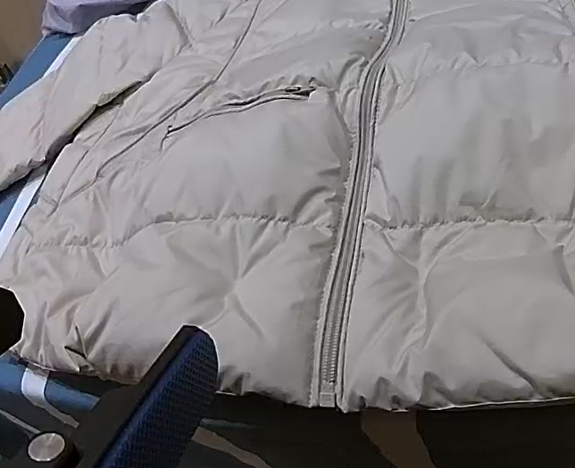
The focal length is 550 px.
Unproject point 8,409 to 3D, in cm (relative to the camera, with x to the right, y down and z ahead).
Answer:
(-24.1, 14.7, 40.4)

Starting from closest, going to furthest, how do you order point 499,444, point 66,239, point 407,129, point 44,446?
point 44,446, point 499,444, point 407,129, point 66,239

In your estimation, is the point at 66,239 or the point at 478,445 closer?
the point at 478,445

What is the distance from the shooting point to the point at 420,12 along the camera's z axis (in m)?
0.398

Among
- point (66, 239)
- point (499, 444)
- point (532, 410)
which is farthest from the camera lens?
point (66, 239)

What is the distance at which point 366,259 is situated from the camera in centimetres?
26.8

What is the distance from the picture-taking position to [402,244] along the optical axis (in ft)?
0.876

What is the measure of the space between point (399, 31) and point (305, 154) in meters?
0.138

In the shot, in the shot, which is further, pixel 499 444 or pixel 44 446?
pixel 499 444

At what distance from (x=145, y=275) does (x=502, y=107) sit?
0.732 ft

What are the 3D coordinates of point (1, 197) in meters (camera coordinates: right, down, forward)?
(-0.314, -0.028, 0.539)

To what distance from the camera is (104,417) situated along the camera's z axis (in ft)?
0.308

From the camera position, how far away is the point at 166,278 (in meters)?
0.301

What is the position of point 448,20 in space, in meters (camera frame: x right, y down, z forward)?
(0.114, -0.157, 0.370)

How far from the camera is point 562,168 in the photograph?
25.2cm

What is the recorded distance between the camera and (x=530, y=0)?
367 mm

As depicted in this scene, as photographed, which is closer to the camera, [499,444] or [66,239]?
[499,444]

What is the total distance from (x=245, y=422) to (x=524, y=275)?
6.75 inches

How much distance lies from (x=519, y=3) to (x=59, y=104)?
1.553 feet

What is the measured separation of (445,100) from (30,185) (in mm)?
418

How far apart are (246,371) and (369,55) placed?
0.230m

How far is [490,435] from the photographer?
0.250 meters

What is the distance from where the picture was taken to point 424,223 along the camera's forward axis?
10.62 inches
